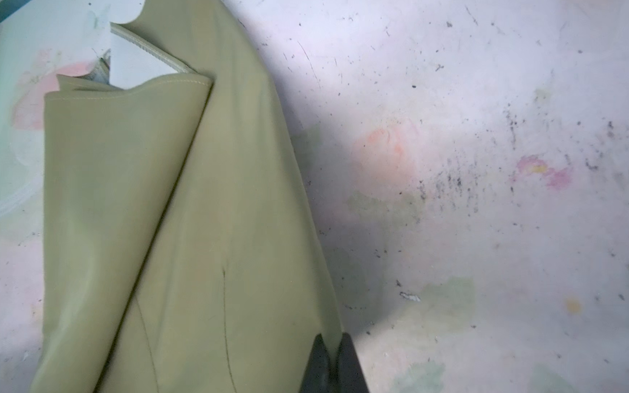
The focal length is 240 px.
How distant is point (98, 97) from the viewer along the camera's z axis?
256mm

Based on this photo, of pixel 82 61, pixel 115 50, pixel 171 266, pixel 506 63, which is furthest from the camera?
pixel 82 61

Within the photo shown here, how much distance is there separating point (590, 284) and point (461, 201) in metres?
0.07

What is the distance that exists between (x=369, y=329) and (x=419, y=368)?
33 millimetres

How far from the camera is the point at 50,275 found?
22.8 centimetres

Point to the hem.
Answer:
[138,89]

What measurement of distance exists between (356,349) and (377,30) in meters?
0.22

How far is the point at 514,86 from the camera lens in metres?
0.15

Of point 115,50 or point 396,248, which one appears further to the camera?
point 115,50

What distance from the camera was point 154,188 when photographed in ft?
0.68

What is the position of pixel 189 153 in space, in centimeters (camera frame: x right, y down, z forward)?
(-10.5, -3.4, 21.3)

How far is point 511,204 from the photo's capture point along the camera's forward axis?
0.14 m

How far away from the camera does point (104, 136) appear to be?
24.0 cm

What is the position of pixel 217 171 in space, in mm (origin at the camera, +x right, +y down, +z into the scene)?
(-77, -18, 200)

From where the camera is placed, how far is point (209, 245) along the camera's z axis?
0.611ft

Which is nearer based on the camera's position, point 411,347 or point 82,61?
point 411,347

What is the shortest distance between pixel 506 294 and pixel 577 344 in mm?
37

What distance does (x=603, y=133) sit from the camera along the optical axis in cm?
13.1
